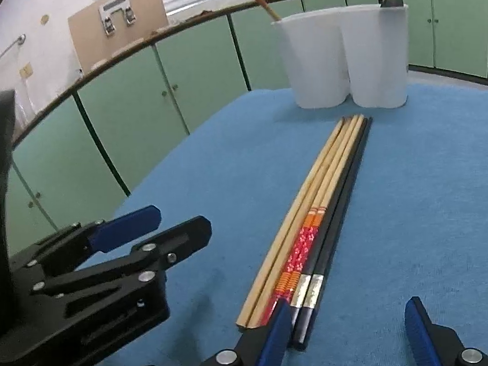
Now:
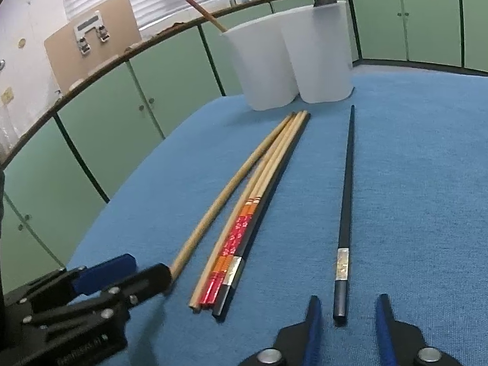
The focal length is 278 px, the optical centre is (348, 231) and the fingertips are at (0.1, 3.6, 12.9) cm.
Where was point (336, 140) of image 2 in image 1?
[400, 154]
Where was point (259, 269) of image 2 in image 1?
[335, 290]
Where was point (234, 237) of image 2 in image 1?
[299, 251]
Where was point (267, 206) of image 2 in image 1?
[338, 221]
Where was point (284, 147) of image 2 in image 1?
[344, 153]
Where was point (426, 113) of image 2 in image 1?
[487, 133]
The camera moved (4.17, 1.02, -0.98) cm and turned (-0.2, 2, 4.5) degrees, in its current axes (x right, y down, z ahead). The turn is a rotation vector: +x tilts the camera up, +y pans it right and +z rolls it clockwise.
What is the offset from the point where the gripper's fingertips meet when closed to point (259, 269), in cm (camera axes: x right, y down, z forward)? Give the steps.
In image 1: (335, 290)
Lens distortion: small
Corrected for the turn = (335, 290) rotated by (0.2, -2, -4.5) degrees = (330, 290)
Shift in x = 330 - 259 = 71 px
Pixels from centre = 330 - 348 = -18 px
Depth = (focal length · move right - pixels from centre · move ahead) / shift = (278 · 4.17 - (-18) · (-0.98)) / 71 = (1159.26 - 17.64) / 71 = 1141.62 / 71 = 16.1 cm
Right of the camera ≈ -5.4 cm
Down from the camera ≈ 2.3 cm
Offset = (right, down, depth) - fingertips = (-5.4, 2.3, 16.1) - (0.1, 3.6, 12.9) = (-5.5, -1.3, 3.2) cm
Between the fingers? no
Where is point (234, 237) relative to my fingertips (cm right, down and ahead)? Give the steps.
In image 1: (299, 251)
Lens distortion: too large to triangulate
Depth ≈ 17.1 cm
Right of the camera ≈ -7.4 cm
Down from the camera ≈ 0.4 cm
Offset = (right, down, depth) - fingertips = (-7.4, 0.4, 17.1) - (0.1, 3.6, 12.9) = (-7.5, -3.2, 4.2) cm
Between the fingers? no
